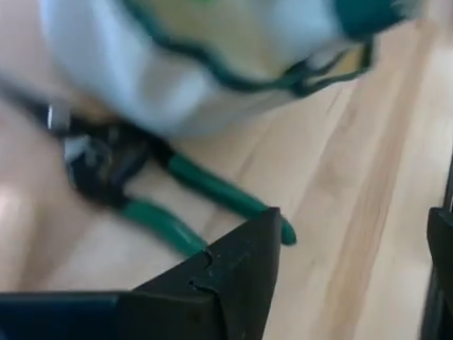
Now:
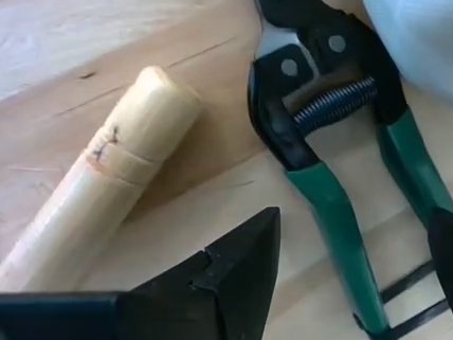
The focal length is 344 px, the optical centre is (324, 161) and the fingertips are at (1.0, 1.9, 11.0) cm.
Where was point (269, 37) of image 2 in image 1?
[70, 146]
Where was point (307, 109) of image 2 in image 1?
[115, 175]
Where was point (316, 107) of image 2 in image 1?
[120, 172]
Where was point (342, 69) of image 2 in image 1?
[124, 146]
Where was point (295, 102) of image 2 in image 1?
[107, 173]
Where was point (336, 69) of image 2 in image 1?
[120, 148]
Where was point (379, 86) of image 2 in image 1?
[151, 145]
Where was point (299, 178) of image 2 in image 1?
[130, 212]
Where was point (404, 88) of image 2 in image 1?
[172, 142]
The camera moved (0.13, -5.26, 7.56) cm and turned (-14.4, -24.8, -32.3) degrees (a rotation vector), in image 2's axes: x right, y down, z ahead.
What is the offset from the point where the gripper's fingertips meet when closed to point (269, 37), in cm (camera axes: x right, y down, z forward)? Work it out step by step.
Match in image 1: (70, 146)
Lens distortion: small
Corrected for the turn = (70, 146) rotated by (14.4, 24.8, 32.3) degrees = (299, -14)
Shift in y = -14 - 37 = -51 px
Pixels from centre = -14 - 161 = -175 px
Depth = (focal length · move down - pixels from centre · move ahead) / shift = (344 · (-5.26) - (-175) · 7.56) / (-51) = (-1809.44 - (-1323)) / (-51) = -486.44 / (-51) = 9.5 cm
Right of the camera = (x - centre x) · depth / focal length = (269 - 324) · 9.5 / 344 = -1.5 cm
Down from the camera = (y - centre y) · depth / focal length = (37 - 161) · 9.5 / 344 = -3.4 cm
From the fingertips = (right, down, depth) - fingertips = (-1.5, -3.4, 9.5) - (1.0, 1.9, 11.0) = (-2.5, -5.3, -1.5) cm
Is that point where the fingertips would close? no
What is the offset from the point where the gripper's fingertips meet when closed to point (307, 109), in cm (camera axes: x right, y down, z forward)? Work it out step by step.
Match in image 1: (115, 175)
Lens distortion: small
Corrected for the turn = (115, 175) rotated by (14.4, 24.8, 32.3) degrees = (318, 28)
Shift in y = 28 - 109 = -81 px
Pixels from centre = 28 - 161 = -133 px
Depth = (focal length · move down - pixels from centre · move ahead) / shift = (344 · (-5.26) - (-133) · 7.56) / (-81) = (-1809.44 - (-1005.48)) / (-81) = -803.96 / (-81) = 9.9 cm
Right of the camera = (x - centre x) · depth / focal length = (307 - 324) · 9.9 / 344 = -0.5 cm
Down from the camera = (y - centre y) · depth / focal length = (109 - 161) · 9.9 / 344 = -1.5 cm
From the fingertips = (right, down, depth) - fingertips = (-0.5, -1.5, 9.9) - (1.0, 1.9, 11.0) = (-1.5, -3.4, -1.1) cm
Is that point where the fingertips would close? no
